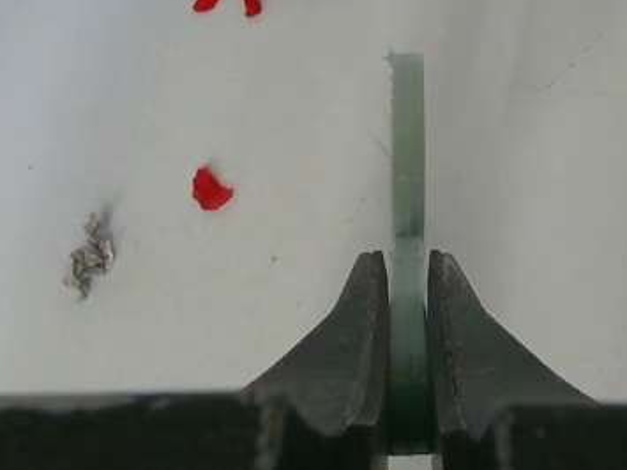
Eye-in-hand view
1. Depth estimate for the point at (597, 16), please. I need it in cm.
~41.9 centimetres
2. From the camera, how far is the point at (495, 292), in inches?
~16.2 inches
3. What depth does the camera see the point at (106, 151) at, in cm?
~53.2 centimetres
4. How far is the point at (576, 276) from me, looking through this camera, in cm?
~39.5 centimetres
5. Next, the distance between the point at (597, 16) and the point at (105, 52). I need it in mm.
~368 millimetres
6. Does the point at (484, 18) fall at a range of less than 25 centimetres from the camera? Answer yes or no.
no
